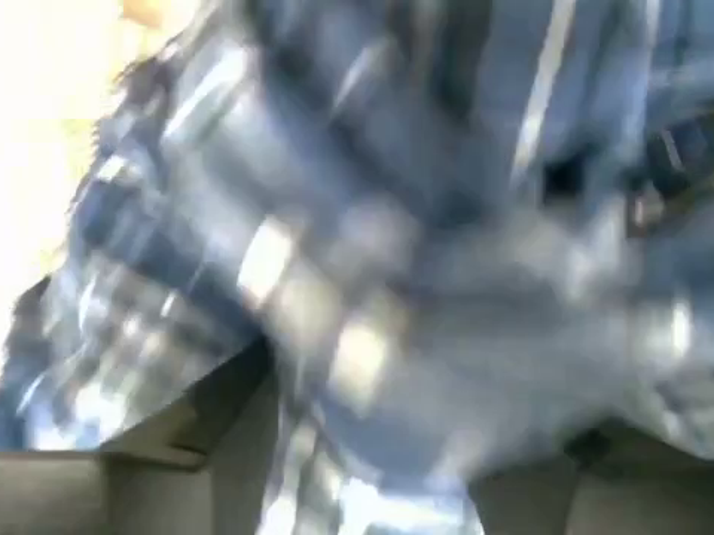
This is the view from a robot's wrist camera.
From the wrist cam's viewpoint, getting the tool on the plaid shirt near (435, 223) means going up.
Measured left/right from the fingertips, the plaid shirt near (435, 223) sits 1 cm to the right.
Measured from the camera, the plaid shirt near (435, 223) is 9 cm away.
